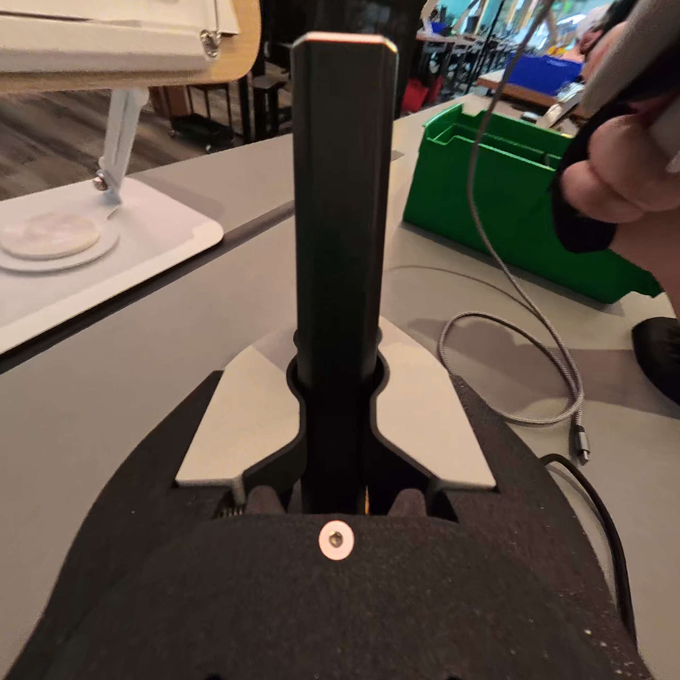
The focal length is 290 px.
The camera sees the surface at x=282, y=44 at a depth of 209.7 centimeters.
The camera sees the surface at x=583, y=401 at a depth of 23.0 centimeters.
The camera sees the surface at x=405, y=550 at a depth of 4.8 centimeters.
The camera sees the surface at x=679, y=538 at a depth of 17.3 centimeters.
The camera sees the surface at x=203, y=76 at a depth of 18.6 centimeters.
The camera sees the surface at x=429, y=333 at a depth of 24.9 centimeters.
